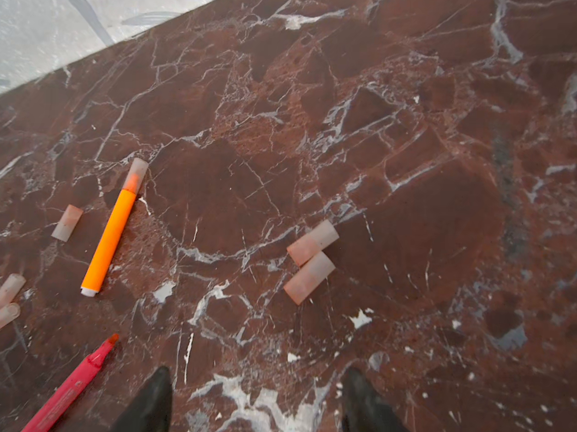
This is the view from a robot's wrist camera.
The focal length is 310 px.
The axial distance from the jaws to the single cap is 9.1 in.
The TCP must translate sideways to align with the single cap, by 7.7 in to the left.
